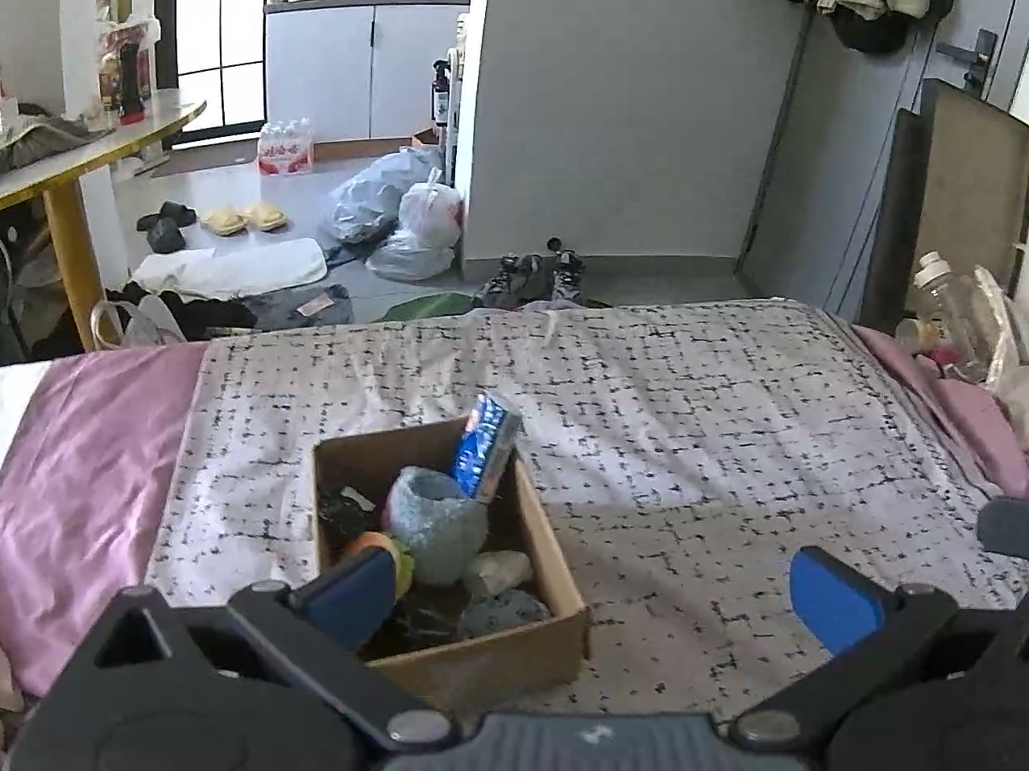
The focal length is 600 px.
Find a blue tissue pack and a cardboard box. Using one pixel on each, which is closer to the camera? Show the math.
Blue tissue pack: at (492, 425), depth ≈ 43.2 cm
Cardboard box: at (479, 673), depth ≈ 33.5 cm
Comparison: 33.5 < 43.2
Answer: cardboard box
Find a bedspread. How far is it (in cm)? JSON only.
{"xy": [699, 443], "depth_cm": 64.5}
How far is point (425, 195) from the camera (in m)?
1.577
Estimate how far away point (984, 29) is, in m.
0.904
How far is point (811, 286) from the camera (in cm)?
167.0
